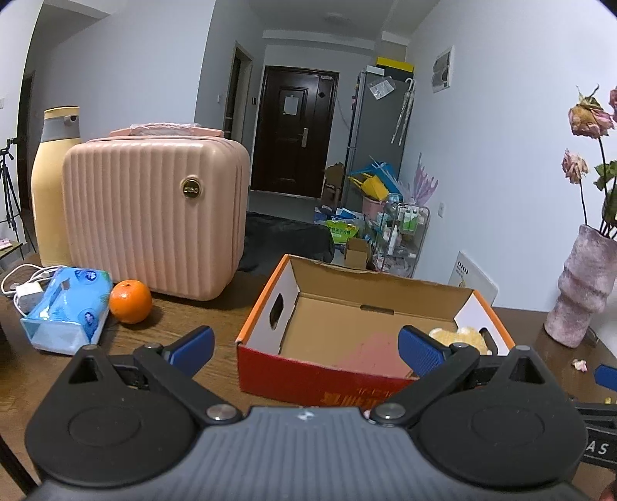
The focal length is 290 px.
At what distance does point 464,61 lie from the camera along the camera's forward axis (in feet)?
4.266

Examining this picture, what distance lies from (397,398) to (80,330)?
334mm

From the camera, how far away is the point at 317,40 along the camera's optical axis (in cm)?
340.2

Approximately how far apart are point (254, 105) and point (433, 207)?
3.331m

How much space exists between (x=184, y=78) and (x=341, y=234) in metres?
2.027

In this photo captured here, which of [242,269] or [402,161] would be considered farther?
[402,161]

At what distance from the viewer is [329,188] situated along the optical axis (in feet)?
13.959

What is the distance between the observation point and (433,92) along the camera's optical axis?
1.870m

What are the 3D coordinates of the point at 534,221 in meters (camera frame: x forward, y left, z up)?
(0.803, -0.826, 0.130)

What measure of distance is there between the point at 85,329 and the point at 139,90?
9.231ft

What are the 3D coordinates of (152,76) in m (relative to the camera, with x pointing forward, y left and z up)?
(2.020, 1.439, 1.687)

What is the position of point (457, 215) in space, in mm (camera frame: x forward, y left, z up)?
(1461, -845, 236)

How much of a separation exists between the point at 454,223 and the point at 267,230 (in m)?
1.044

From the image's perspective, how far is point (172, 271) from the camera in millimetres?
376

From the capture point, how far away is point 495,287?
1004 millimetres

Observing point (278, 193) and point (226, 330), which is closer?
point (226, 330)

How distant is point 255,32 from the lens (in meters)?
3.018

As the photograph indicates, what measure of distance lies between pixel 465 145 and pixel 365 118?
1.420m

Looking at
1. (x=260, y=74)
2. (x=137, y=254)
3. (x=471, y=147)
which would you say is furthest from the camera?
(x=260, y=74)

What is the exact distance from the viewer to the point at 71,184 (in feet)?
1.060

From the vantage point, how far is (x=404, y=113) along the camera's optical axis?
98.64 inches

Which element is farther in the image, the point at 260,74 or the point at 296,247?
the point at 260,74

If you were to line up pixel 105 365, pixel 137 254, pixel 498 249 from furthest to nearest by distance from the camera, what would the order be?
pixel 498 249 → pixel 137 254 → pixel 105 365
